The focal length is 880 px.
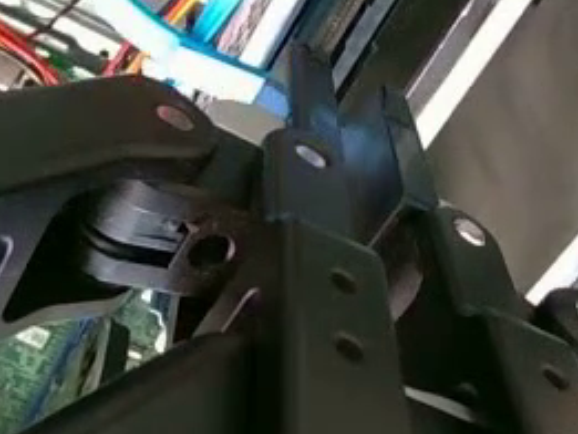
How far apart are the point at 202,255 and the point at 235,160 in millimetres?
16

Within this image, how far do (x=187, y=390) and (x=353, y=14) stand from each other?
0.373 feet

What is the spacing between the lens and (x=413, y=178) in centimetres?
13.5

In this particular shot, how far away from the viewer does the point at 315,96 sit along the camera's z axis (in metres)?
0.145

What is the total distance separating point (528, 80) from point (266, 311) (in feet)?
0.729

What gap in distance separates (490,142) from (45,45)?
172 mm

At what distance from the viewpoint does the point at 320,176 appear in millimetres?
121

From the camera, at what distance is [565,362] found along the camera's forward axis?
99 millimetres

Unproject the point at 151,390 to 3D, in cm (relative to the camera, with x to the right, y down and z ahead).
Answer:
(-1.2, 1.5, 7.9)

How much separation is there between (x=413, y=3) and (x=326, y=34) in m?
0.019

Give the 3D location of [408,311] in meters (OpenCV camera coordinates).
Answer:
(0.016, 0.013, 0.120)

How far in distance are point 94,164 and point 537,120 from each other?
201 millimetres

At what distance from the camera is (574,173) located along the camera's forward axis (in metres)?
0.226

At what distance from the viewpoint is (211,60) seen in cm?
16.5

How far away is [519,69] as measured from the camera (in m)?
0.300

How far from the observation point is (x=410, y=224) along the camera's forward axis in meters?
0.129

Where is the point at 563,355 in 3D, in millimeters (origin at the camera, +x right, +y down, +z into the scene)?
(31, 16, 101)

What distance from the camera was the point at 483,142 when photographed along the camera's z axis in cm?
30.4
